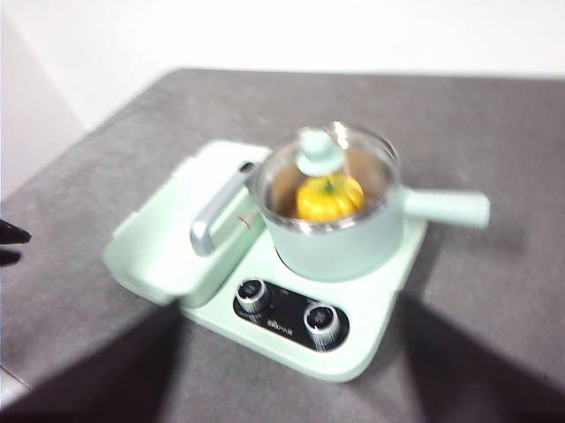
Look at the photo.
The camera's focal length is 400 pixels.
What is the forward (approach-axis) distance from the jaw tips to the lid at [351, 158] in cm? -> 35.0 centimeters.
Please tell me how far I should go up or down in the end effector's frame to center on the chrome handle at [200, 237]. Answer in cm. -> Down: 11.7 centimeters.
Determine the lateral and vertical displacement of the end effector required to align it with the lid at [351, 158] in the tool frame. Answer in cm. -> Right: 7.2 centimeters, down: 3.9 centimeters.
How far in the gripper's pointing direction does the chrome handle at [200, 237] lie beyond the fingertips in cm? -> 29.9 centimeters.
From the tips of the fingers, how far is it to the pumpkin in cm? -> 34.0 centimeters.
